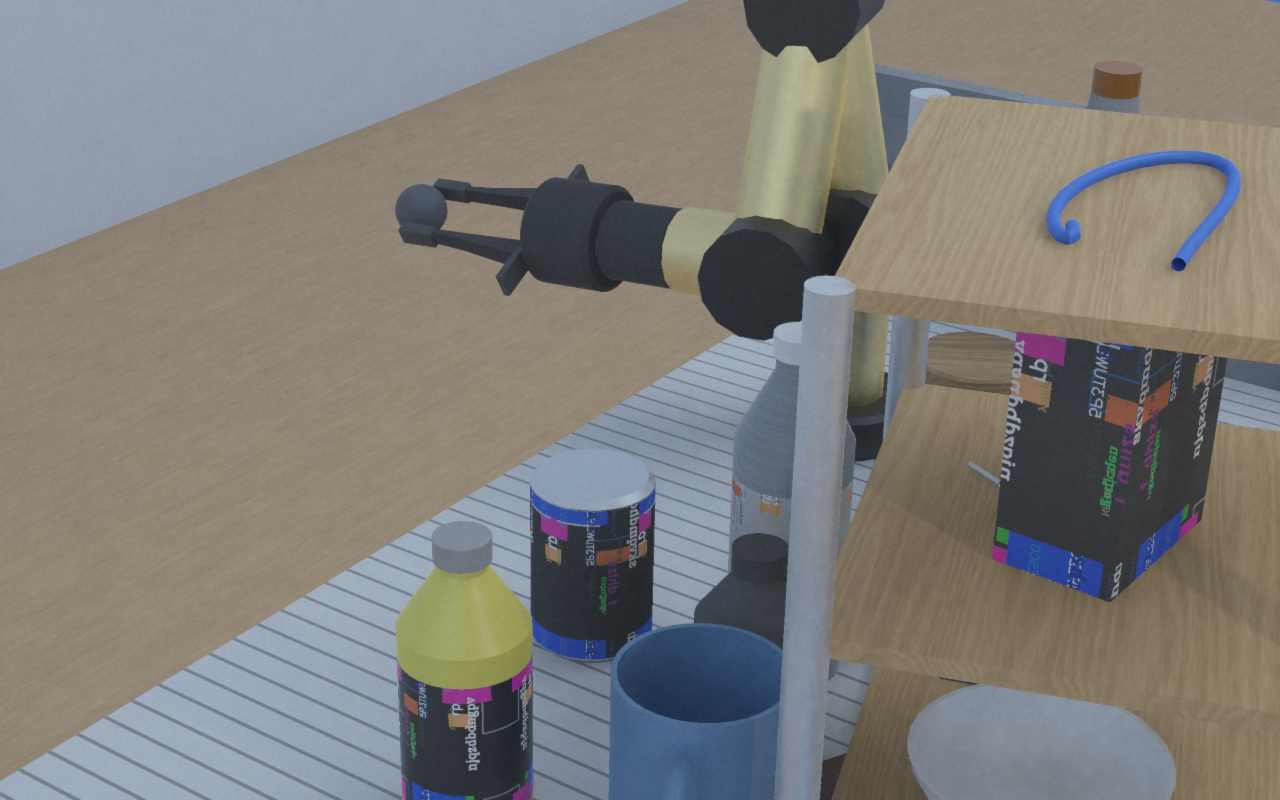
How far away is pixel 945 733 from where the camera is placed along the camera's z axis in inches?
42.70

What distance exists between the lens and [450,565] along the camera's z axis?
0.985 meters

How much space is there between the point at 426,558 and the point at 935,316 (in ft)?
1.870

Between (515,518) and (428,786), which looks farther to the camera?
(515,518)

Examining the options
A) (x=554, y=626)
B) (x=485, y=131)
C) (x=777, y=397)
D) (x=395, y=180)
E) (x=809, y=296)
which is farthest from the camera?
(x=485, y=131)

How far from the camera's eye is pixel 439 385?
10.254ft

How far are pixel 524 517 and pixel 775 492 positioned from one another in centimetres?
28.4

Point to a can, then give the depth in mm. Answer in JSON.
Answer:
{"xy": [591, 553], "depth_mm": 1159}

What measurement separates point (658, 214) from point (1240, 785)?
1.818ft

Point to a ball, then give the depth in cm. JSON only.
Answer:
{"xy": [421, 206], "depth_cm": 150.5}

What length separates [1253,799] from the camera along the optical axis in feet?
3.516

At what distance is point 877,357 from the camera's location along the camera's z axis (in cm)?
143.1

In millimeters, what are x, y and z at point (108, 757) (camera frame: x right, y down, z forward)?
(-292, 197, 1103)

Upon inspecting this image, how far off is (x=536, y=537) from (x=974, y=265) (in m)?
0.412

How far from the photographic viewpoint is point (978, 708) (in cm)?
109.8

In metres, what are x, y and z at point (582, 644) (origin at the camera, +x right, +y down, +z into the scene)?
(-0.034, 0.145, 1.187)

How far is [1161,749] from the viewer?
1.050m

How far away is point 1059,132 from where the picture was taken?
3.315 feet
